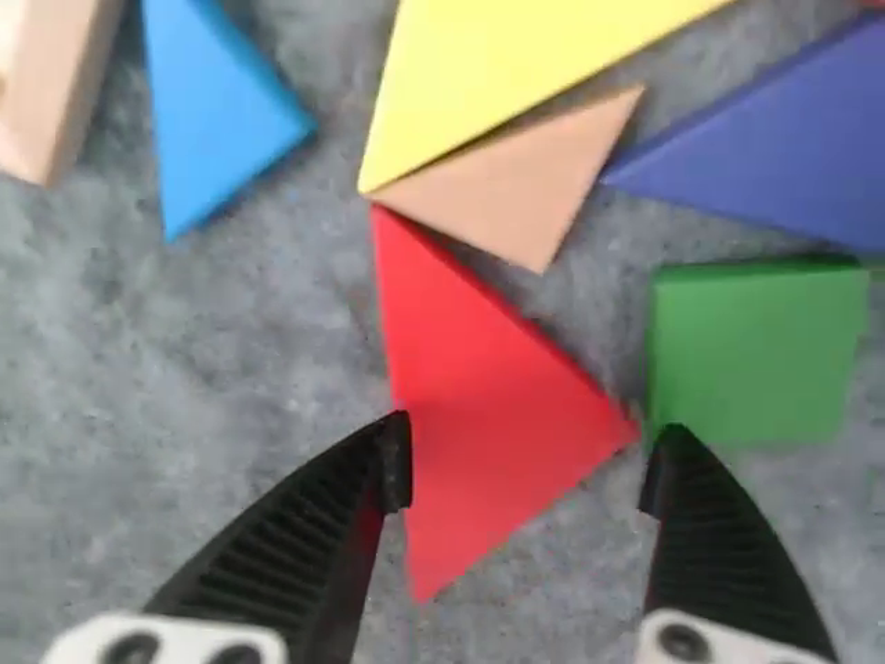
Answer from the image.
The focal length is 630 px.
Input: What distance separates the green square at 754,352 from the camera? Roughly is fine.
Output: Estimated at 5 in.
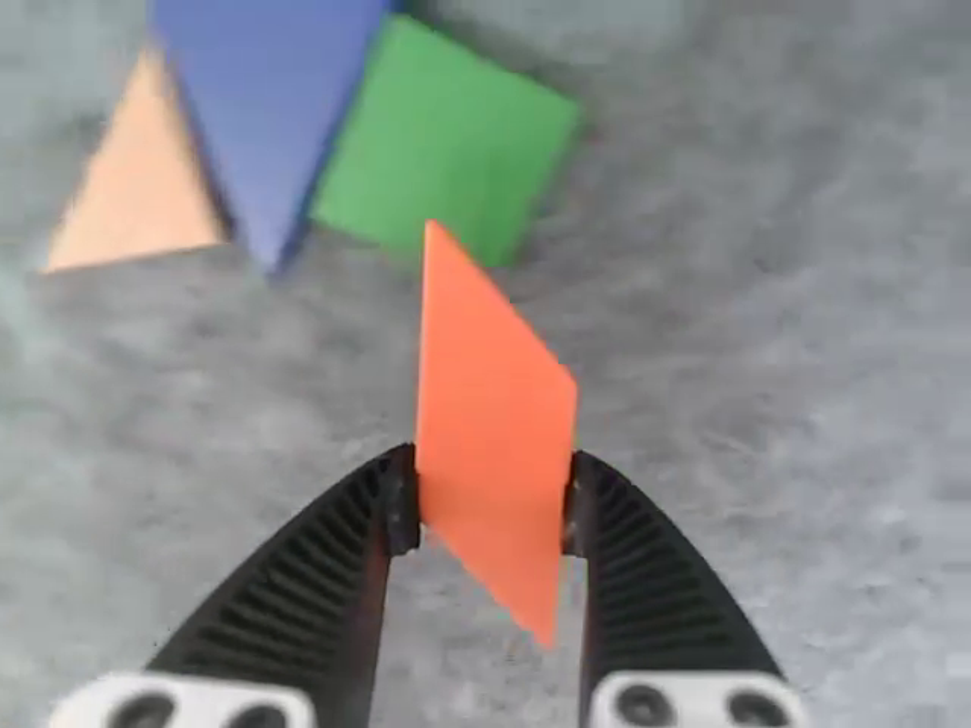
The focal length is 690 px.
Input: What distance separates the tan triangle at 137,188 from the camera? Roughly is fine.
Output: Estimated at 5 in.
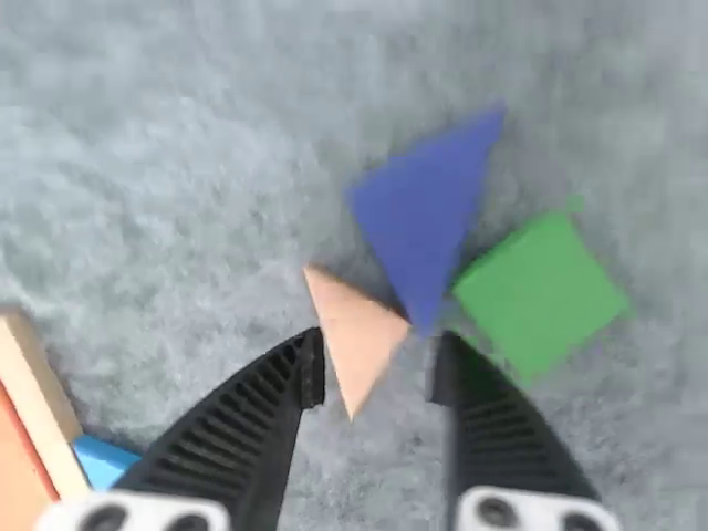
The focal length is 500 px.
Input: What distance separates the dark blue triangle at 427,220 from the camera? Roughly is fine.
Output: Estimated at 6 in.
